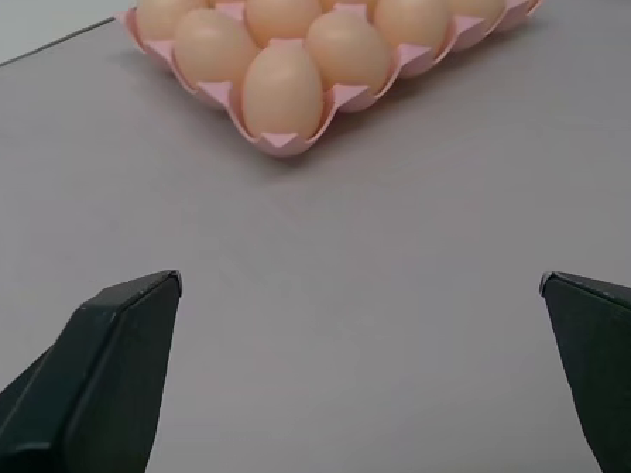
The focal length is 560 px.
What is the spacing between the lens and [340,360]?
206mm

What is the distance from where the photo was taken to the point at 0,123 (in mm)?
283

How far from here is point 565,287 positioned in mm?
97

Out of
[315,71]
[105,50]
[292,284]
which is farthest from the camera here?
[105,50]

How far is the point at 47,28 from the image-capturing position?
1.112ft

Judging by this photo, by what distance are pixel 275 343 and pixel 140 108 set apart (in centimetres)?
16.0

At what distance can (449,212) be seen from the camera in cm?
25.9

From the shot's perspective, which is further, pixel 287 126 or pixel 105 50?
pixel 105 50

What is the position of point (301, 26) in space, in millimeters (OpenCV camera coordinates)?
(-7, -107, 288)

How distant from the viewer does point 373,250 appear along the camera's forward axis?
0.24m

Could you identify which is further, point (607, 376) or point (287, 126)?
point (287, 126)

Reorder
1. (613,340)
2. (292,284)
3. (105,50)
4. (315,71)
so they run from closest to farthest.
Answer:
(613,340), (292,284), (315,71), (105,50)

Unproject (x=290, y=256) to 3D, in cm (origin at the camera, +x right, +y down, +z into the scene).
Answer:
(-1.1, 0.9, 23.8)

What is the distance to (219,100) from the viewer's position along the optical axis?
0.855 ft

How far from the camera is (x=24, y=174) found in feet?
0.86

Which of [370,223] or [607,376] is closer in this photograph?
[607,376]

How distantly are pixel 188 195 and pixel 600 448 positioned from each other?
0.21m

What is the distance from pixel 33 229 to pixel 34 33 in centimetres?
16.0

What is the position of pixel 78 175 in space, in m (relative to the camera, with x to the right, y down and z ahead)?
(-0.113, -0.029, 0.263)

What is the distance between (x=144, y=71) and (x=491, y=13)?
7.73 inches

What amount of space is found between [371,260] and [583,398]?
15.1 centimetres

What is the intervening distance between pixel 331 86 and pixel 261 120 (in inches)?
1.59

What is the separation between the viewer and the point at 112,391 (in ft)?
0.22
